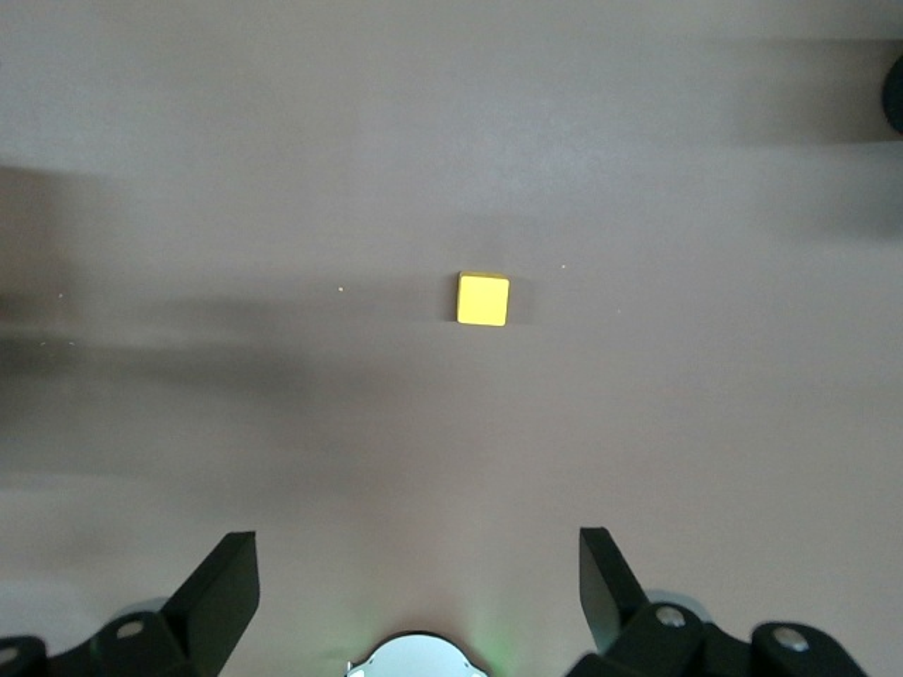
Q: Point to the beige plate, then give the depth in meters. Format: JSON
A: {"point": null, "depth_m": null}
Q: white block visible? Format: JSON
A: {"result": false}
Q: What's the planar correction from the current tool axis to the yellow block at pixel column 483, row 299 (meters)? Format: JSON Use signs: + is left and down.
A: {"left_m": -0.044, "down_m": -0.055}
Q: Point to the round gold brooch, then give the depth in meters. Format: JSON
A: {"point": null, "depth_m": null}
